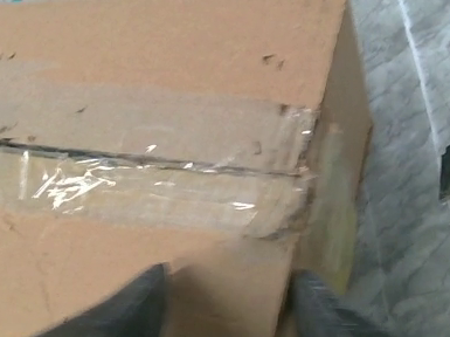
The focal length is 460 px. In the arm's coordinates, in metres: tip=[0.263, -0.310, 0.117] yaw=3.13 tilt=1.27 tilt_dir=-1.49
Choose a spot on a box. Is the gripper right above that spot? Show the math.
Box: pixel (71, 144)
Going straight down, the gripper lands at: (230, 277)
Error right in the image ≈ -0.067 m
Error up in the image ≈ 0.057 m
Image right, in the arm's axes = (cos(yaw), sin(yaw)) = (cos(3.13), sin(3.13)) = (-1.000, 0.012)
Image up, in the arm's axes = (-sin(yaw), cos(yaw)) = (-0.012, -1.000)
Move = error right · image right + error up · image up = -0.067 · (-1.000, 0.012) + 0.057 · (-0.012, -1.000) = (0.066, -0.058) m
New position = tip + move = (0.263, -0.310) + (0.066, -0.058) = (0.329, -0.368) m
Distance to move = √(0.066² + (-0.058)²) = 0.088 m
Lined up (within 0.02 m)? 0.088 ≥ 0.02, so no
